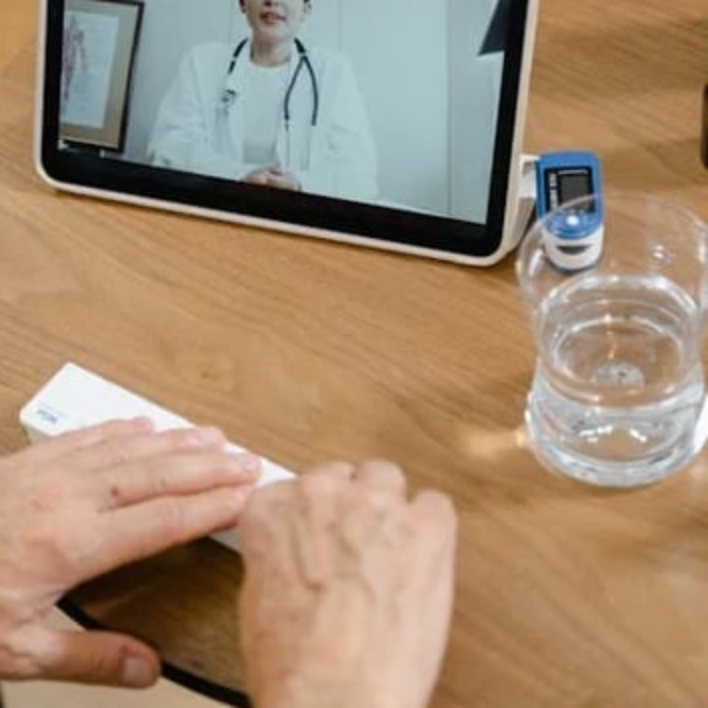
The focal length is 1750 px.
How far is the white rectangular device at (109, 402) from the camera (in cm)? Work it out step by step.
Edge pixels: (19, 416), (236, 539)
Actual size ~ 15.3 cm
Size in the image = sqrt((236 - 19)**2 + (539 - 416)**2) = 249 px
Distance = focal length * actual size / size in the image = 1750 * 15.3 / 249 = 107.5 cm
